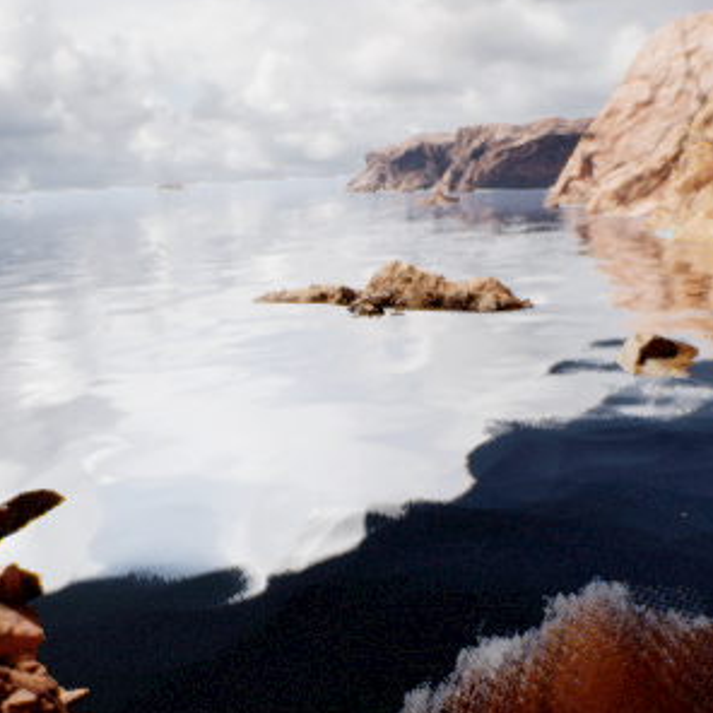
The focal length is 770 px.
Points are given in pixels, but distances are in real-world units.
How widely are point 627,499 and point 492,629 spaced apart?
22.4 feet

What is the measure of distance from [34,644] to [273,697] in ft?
16.1

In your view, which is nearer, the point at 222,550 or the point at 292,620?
the point at 292,620

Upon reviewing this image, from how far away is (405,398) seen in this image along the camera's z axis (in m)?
28.2

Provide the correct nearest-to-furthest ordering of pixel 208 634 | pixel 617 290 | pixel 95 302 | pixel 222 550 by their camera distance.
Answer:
pixel 208 634, pixel 222 550, pixel 617 290, pixel 95 302

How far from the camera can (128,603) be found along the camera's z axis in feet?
50.0

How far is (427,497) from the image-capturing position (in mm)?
19722

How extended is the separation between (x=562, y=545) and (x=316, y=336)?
78.8 ft

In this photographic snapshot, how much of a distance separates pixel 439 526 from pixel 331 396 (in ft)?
37.6

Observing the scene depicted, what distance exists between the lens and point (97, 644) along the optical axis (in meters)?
13.9

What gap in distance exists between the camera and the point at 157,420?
2700cm

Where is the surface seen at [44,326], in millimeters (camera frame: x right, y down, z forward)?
(-18697, -1638, 45589)

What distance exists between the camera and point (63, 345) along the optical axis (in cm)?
3983

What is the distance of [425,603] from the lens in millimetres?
14922

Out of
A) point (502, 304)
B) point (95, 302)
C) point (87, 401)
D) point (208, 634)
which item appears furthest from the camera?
point (95, 302)

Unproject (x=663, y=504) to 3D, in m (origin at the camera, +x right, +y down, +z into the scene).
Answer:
(7.45, 3.68, 18.86)

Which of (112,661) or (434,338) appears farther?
(434,338)

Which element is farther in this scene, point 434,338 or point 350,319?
point 350,319

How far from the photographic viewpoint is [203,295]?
178 ft

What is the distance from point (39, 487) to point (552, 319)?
2801cm

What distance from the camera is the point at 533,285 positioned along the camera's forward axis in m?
51.9

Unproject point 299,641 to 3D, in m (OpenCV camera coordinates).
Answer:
(-1.06, 5.29, 13.80)

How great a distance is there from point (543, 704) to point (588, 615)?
2821mm
